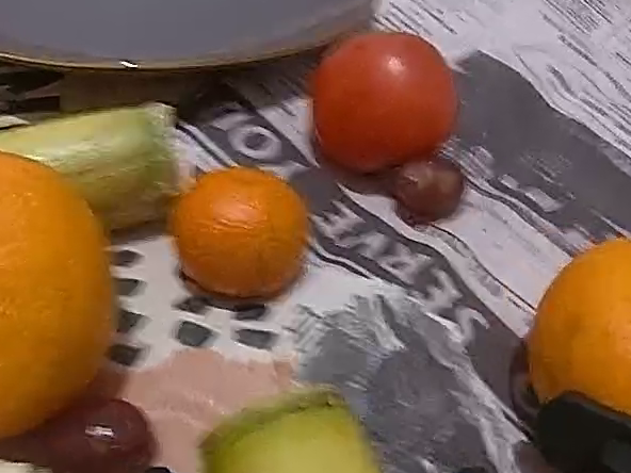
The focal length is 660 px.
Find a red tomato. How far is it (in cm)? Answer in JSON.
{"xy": [383, 99], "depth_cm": 19.4}
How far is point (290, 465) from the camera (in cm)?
12.5
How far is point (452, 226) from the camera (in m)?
0.211
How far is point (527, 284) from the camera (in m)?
0.200
